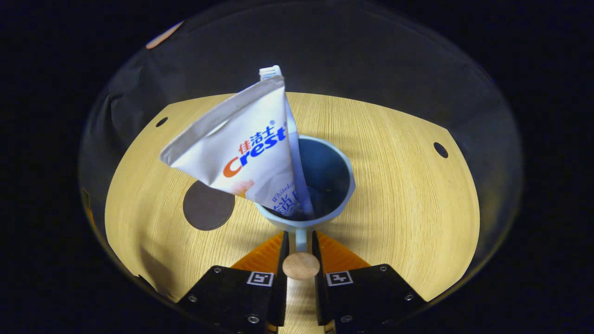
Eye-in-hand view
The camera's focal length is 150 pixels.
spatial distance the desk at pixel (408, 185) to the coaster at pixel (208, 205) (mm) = 311
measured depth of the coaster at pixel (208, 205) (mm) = 181
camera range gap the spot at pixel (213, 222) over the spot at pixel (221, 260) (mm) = 30
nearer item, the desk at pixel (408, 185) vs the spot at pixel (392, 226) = spot at pixel (392, 226)
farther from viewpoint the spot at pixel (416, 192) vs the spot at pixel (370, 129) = spot at pixel (370, 129)
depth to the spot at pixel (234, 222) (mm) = 169
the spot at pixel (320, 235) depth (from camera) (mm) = 129
